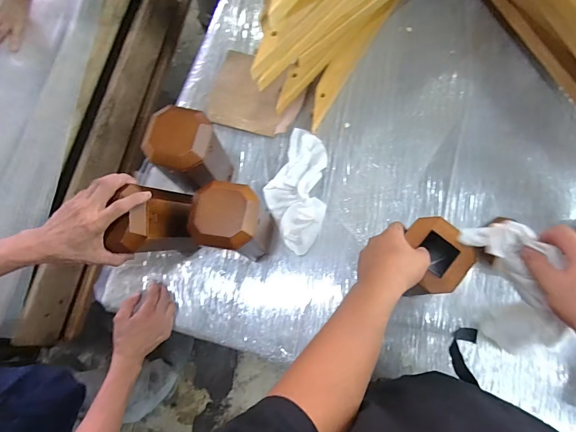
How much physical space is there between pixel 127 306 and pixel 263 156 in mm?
374

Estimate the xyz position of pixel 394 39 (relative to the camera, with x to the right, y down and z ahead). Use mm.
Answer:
(241, -397, 789)

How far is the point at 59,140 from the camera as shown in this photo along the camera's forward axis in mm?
869

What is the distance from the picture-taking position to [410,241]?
0.509 meters

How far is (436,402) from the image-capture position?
0.343m

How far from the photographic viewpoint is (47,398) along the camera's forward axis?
2.004ft

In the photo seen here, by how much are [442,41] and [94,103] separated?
2.810 feet

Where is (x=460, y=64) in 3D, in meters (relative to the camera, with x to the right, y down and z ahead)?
(0.380, -0.332, 0.763)

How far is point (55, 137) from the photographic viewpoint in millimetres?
864

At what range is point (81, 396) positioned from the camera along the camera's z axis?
2.153ft

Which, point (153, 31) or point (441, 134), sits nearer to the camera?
point (441, 134)

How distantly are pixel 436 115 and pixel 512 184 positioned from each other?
20.4 cm

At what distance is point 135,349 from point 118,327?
0.053m

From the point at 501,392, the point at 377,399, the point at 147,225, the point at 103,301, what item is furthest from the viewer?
the point at 103,301

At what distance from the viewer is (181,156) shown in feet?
1.776

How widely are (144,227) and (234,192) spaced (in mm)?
135

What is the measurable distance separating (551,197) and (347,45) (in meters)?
0.511

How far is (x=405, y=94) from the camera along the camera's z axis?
74.8 centimetres

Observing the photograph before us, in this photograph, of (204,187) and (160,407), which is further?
(160,407)

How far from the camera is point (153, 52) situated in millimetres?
1057

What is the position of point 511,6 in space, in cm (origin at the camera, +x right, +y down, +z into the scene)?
(47.2, -44.4, 72.9)

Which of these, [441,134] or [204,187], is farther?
[441,134]

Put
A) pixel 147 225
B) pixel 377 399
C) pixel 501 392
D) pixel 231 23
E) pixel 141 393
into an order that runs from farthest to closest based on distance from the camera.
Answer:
pixel 141 393 → pixel 231 23 → pixel 501 392 → pixel 147 225 → pixel 377 399
